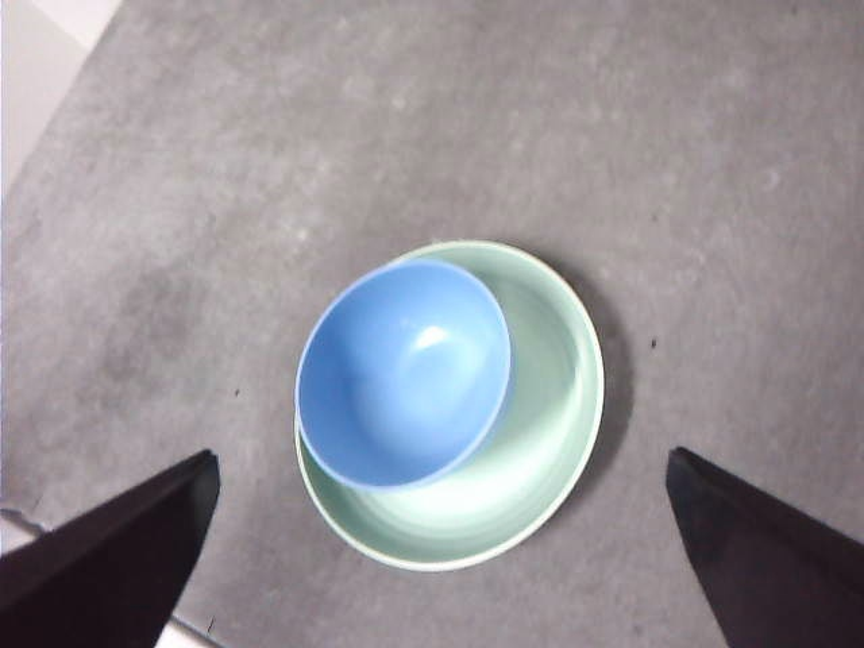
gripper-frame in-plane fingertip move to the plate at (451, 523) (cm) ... right: 0.4 and down: 16.5
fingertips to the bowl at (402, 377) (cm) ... 27.4
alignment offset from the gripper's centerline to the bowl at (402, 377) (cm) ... left: 2.6 and down: 10.5
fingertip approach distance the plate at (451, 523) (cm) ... 18.4
